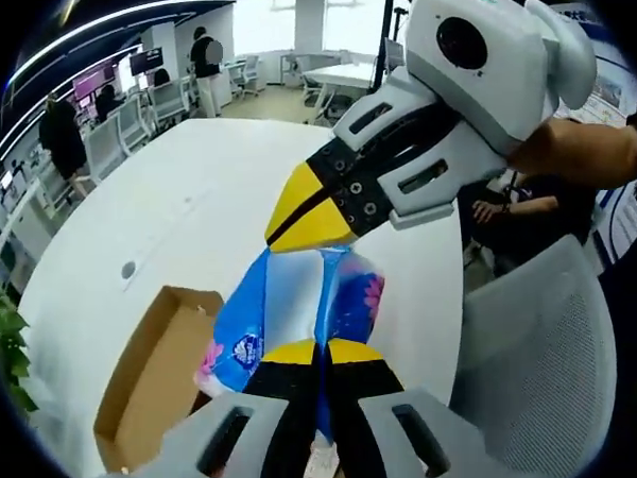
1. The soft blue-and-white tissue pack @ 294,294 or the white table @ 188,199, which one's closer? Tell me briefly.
It's the soft blue-and-white tissue pack.
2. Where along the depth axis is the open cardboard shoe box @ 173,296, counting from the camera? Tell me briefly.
Approximately 271 millimeters.
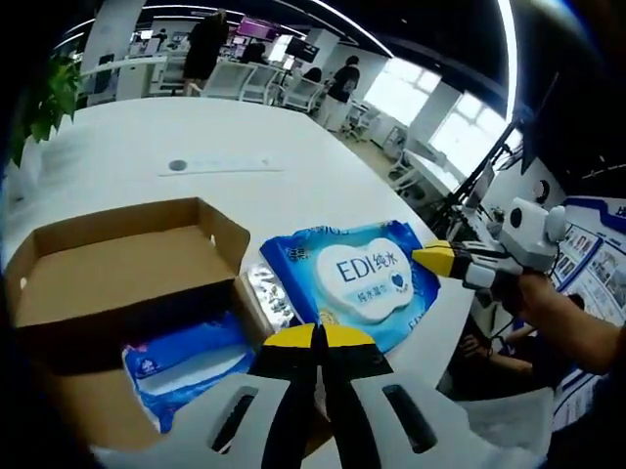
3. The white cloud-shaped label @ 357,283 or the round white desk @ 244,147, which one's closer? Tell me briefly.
It's the white cloud-shaped label.
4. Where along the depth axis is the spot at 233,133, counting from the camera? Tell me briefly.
Approximately 513 millimeters.
